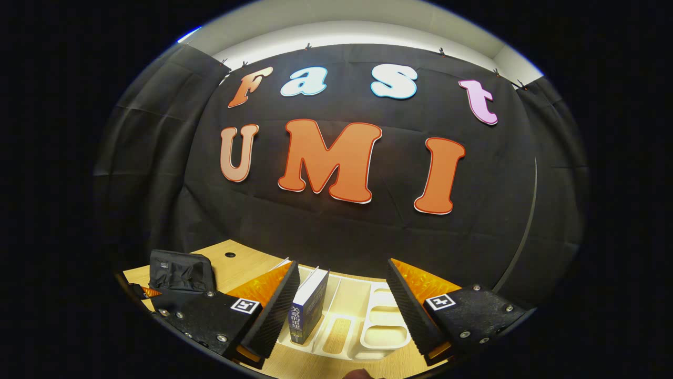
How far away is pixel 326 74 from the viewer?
50.4cm

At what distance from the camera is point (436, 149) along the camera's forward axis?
44.8 cm

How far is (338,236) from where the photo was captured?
0.61m

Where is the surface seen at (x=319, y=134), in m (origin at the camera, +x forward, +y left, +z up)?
(0.539, 0.062, 0.234)

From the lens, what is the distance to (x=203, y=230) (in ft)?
2.46

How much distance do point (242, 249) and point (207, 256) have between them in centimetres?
20.5

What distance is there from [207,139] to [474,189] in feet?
4.26

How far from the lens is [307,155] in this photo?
563 mm

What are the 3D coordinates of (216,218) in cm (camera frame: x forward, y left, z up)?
(75.7, 68.2, -14.9)

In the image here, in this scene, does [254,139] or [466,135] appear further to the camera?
[254,139]

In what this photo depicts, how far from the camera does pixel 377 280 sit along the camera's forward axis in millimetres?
592

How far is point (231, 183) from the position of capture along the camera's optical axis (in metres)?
0.69

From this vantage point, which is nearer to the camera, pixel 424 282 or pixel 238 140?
pixel 424 282

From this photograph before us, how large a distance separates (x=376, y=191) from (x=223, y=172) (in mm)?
724

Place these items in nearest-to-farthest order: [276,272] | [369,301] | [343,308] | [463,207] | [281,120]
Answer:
1. [276,272]
2. [369,301]
3. [343,308]
4. [463,207]
5. [281,120]

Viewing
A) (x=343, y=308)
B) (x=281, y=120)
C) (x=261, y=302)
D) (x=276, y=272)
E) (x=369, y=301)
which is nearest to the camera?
(x=261, y=302)

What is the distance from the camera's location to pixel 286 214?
0.64m

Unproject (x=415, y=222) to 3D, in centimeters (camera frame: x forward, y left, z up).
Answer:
(51.8, -26.2, -10.8)

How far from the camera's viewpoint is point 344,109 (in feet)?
1.67

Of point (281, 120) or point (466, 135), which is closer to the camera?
point (466, 135)

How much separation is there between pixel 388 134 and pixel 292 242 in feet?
1.97

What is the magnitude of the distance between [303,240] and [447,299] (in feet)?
2.10

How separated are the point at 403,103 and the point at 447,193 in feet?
1.21
